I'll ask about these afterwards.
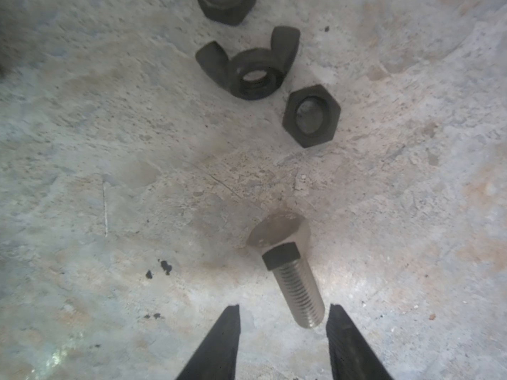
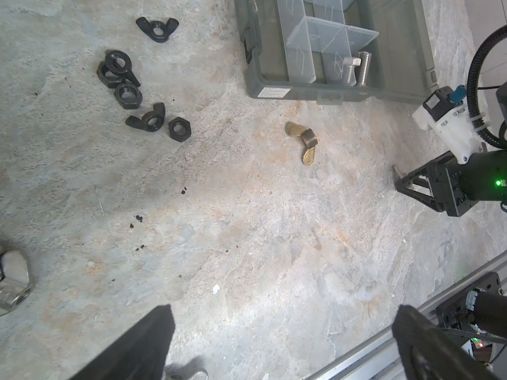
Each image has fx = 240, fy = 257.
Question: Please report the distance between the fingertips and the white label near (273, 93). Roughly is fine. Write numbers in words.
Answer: Twenty-five centimetres.

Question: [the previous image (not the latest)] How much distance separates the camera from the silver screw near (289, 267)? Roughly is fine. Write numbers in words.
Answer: Ten centimetres.

